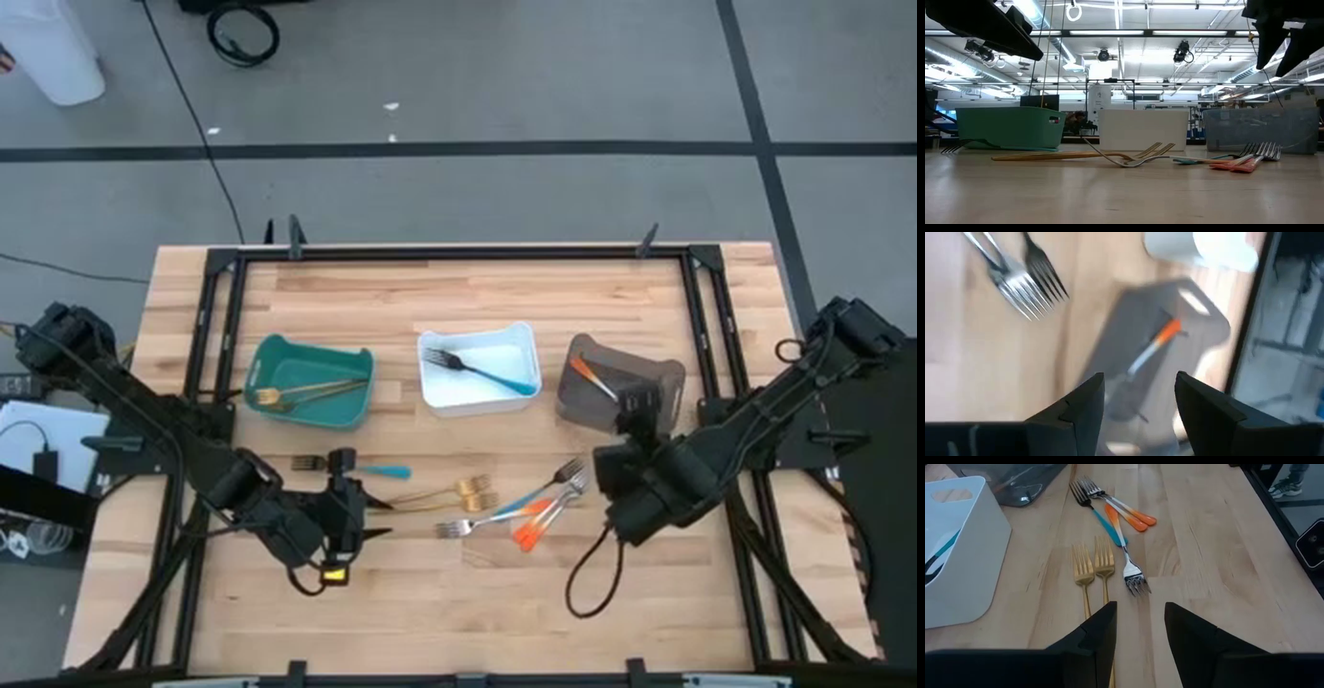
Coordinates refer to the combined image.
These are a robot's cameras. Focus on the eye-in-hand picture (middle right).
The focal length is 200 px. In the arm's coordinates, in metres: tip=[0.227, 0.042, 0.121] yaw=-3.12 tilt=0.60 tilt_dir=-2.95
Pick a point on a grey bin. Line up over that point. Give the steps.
Grey bin: pixel (1130, 363)
Going straight down, the gripper lands at: (1062, 334)
Error right in the picture ≈ 0.095 m
Error up in the picture ≈ -0.052 m
Picture right, in the arm's axes = (cos(yaw), sin(yaw)) = (cos(-3.12), sin(-3.12)) = (-1.000, -0.022)
Picture up, in the arm's axes = (-sin(yaw), cos(yaw)) = (0.022, -1.000)
Move = error right × picture right + error up × picture up = 0.095 × (-1.000, -0.022) + (-0.052) × (0.022, -1.000) = (-0.096, 0.050) m
New position = tip + move = (0.227, 0.042) + (-0.096, 0.050) = (0.131, 0.092) m
Length of the move = √((-0.096)² + 0.050²) = 0.108 m
Lined up to begin with (within 0.02 m)? 0.108 ≥ 0.02, so no
